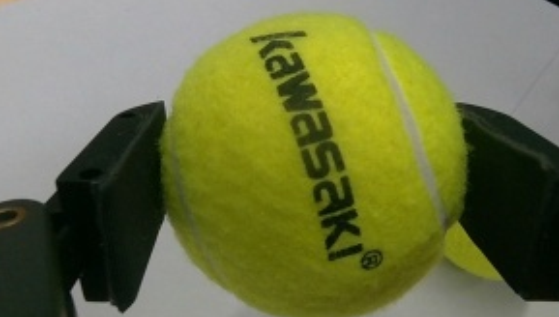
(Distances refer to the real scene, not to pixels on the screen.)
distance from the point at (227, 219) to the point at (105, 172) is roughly 2.4 cm
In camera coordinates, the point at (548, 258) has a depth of 7.6 cm.
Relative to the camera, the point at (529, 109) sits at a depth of 31.9 cm.
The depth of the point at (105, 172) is 7.1 cm.
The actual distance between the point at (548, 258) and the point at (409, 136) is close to 4.0 cm.
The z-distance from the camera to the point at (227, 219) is 6.3 cm.
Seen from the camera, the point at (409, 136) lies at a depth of 6.3 cm.
